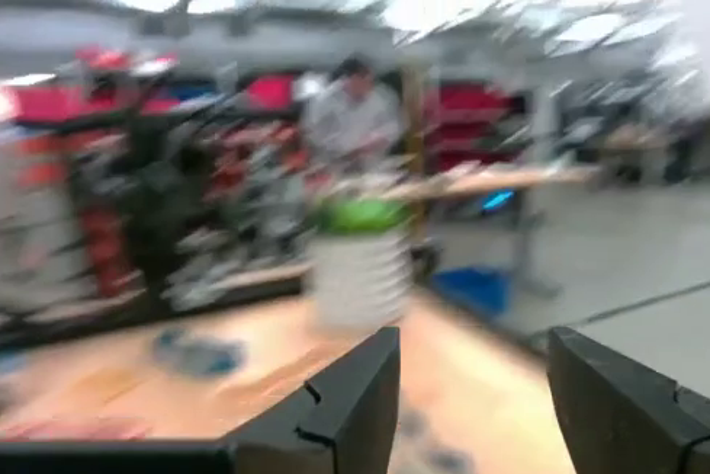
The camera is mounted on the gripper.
Tell me the width of the white planter in the real world. 13.4 cm
Can you tell how far the white planter is from the camera? 58.6 cm
